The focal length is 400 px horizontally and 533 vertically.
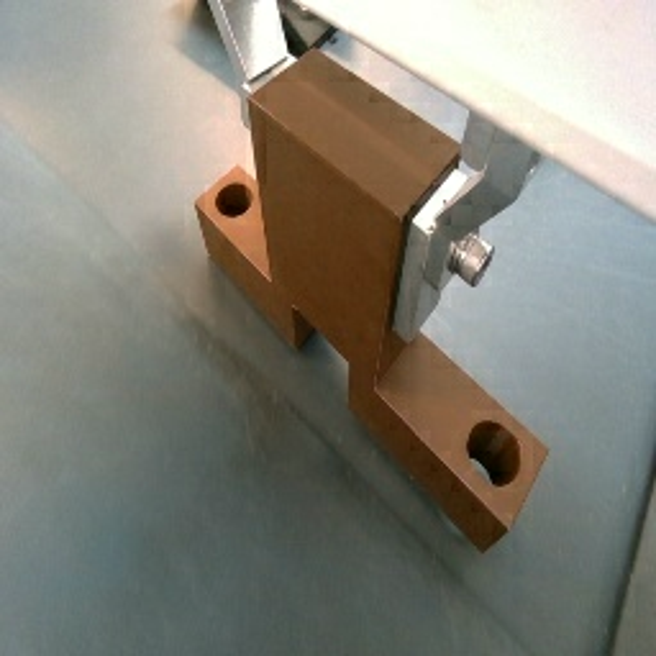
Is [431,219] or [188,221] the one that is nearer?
[431,219]

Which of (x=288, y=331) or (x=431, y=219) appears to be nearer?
(x=431, y=219)

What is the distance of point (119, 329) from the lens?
0.667 feet

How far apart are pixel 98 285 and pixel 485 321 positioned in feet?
0.68

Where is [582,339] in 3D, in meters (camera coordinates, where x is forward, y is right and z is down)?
(0.211, 0.140, 0.005)

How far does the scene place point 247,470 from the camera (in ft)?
0.57

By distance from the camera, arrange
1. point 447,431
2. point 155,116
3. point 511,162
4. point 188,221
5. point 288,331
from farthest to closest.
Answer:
1. point 155,116
2. point 188,221
3. point 288,331
4. point 447,431
5. point 511,162

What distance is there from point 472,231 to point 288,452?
10.7 centimetres

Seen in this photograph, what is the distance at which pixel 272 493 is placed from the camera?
169 millimetres

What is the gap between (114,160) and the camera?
26.3 cm

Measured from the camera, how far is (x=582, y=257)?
23.2 cm

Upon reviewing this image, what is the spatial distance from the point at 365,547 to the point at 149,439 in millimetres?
103

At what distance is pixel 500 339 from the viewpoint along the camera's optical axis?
0.21 m

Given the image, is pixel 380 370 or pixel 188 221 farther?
pixel 188 221

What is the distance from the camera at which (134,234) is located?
0.24 meters

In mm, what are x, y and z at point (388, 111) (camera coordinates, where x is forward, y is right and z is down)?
(124, 21, -50)

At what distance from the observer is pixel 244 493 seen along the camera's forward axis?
170 millimetres

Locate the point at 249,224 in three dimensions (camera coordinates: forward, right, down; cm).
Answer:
(20.3, -3.6, -3.9)

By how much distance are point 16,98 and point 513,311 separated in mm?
354

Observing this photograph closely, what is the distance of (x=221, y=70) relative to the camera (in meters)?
0.30

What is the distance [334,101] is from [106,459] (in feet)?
0.49

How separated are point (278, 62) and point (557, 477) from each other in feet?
0.59

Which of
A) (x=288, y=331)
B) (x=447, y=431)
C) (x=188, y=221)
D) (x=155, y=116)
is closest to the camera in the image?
(x=447, y=431)
